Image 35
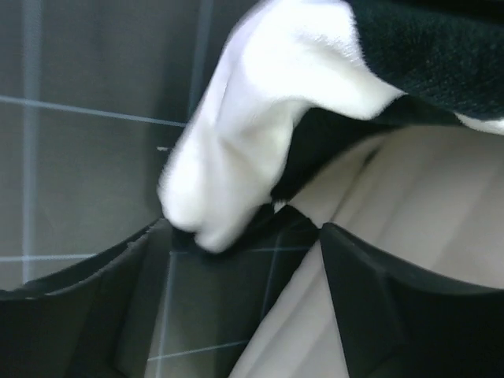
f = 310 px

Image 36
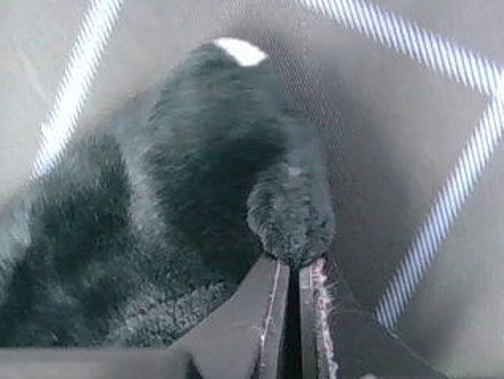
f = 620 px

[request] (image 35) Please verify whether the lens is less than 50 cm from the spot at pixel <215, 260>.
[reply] yes
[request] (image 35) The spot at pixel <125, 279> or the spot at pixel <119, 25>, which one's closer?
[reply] It looks like the spot at pixel <125, 279> is nearer.
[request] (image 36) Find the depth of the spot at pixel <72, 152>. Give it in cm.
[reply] About 18.0 cm.
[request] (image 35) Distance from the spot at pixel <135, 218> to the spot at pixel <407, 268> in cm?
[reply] About 20.5 cm apart.
